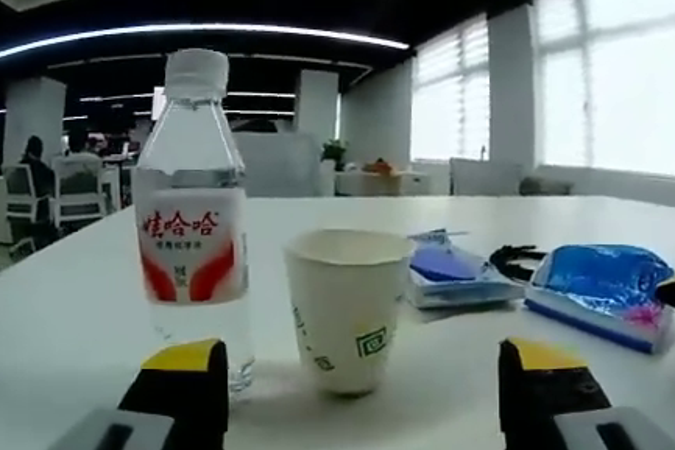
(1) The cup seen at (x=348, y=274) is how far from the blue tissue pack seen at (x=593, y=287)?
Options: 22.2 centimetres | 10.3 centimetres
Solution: 22.2 centimetres
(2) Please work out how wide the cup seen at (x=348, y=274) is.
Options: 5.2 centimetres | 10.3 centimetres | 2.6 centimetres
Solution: 5.2 centimetres
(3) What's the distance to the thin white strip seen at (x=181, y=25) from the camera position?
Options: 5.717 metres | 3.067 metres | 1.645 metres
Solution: 3.067 metres
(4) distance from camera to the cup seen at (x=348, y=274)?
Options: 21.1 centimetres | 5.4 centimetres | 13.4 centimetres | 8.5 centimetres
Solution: 13.4 centimetres
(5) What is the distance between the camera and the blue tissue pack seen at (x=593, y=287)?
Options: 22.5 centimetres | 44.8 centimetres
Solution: 22.5 centimetres
